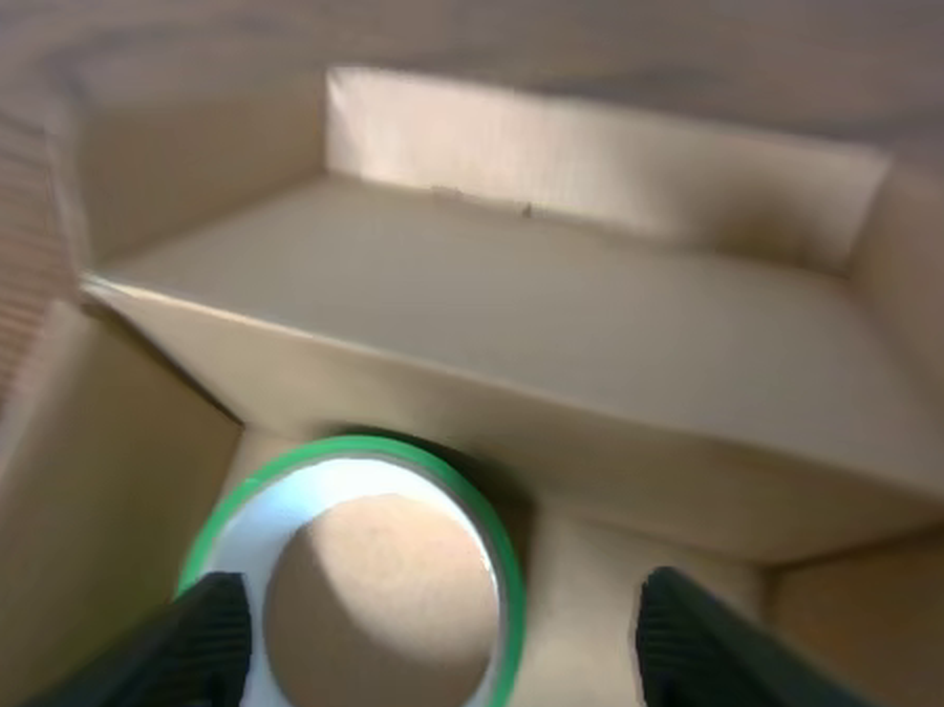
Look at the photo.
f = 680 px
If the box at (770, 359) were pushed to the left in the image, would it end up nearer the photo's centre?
yes

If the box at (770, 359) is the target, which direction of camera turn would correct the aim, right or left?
right

